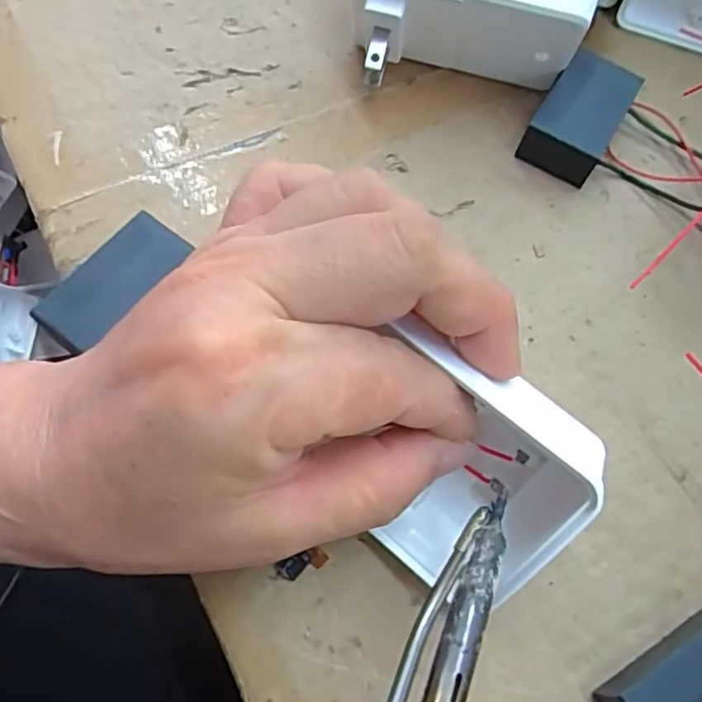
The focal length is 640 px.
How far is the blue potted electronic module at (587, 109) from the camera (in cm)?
24.5
